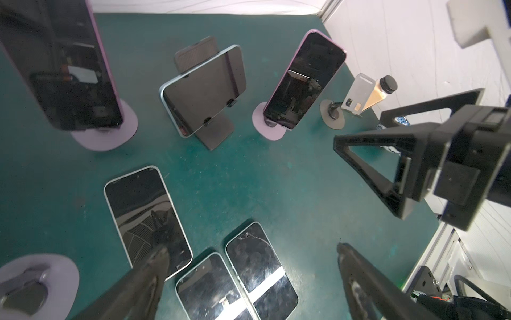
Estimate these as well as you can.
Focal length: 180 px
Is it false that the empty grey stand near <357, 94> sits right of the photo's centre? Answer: no
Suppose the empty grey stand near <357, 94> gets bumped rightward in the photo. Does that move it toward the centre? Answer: no
